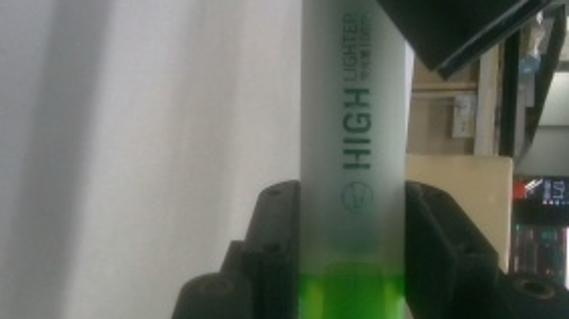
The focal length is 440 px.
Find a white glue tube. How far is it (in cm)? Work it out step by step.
Location: (352, 53)
Opposite edges: (300, 187), (401, 188)
Apparent size = √((401 - 300)² + (188 - 187)²) = 101 px
Real size ≈ 1.9 cm
Distance = focal length × real size / apparent size = 440 × 1.9 / 101 = 8.3 cm
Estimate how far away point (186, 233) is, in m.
0.159
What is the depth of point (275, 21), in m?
0.213
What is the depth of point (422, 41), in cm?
6.2
